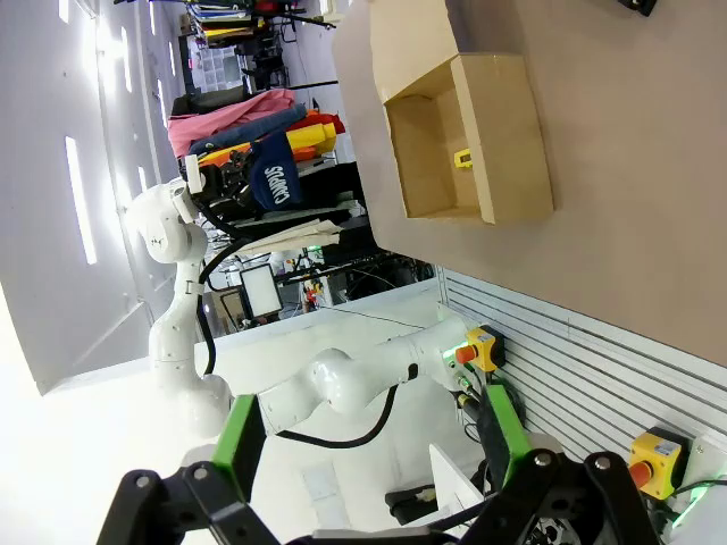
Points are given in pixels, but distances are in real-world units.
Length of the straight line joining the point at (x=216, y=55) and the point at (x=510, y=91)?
6916 millimetres
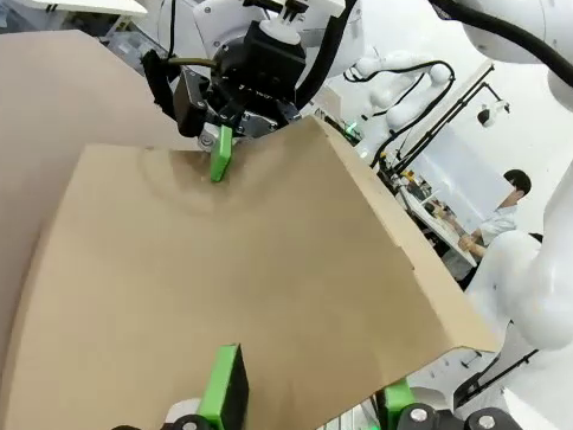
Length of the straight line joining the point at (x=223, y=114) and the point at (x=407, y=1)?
3770 millimetres
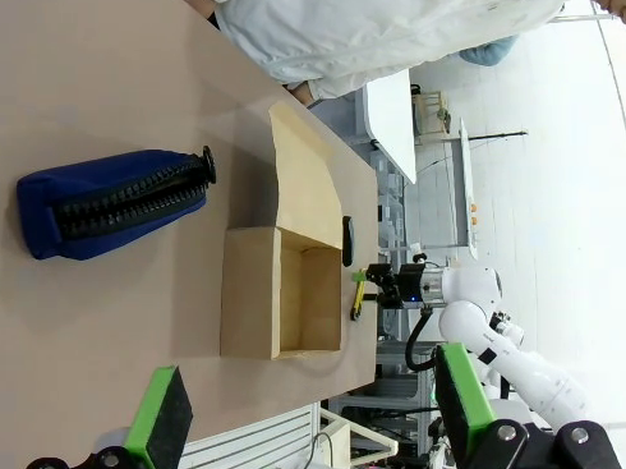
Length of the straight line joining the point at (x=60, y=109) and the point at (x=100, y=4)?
142 millimetres
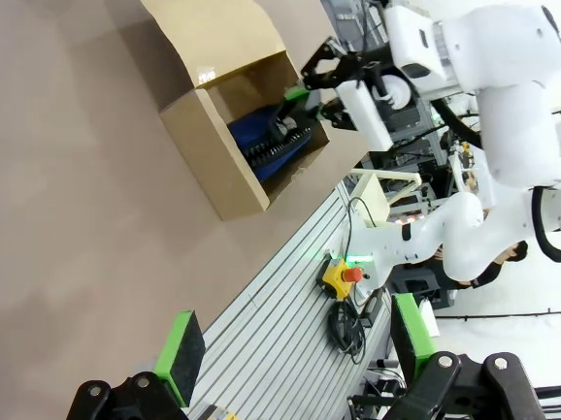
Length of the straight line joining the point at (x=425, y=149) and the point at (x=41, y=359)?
2735 millimetres
